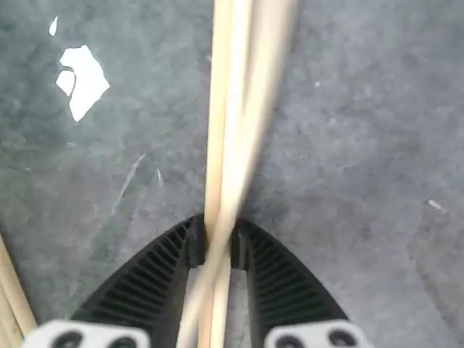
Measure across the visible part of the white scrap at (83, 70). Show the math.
Physical size ≈ 1.6 cm
Edges: (79, 48), (91, 106)
Size in the image = √((91 − 79)² + (106 − 48)²) = 59 px
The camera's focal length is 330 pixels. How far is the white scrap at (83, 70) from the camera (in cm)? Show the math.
Distance = focal length × physical size ÷ size in the image = 330 × 1.6 ÷ 59 = 8.9 cm
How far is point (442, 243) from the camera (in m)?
0.120
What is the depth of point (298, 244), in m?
0.120
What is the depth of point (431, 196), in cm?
11.2
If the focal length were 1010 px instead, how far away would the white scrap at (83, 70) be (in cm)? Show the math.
Distance = focal length × physical size ÷ size in the image = 1010 × 1.6 ÷ 59 = 27.4 cm
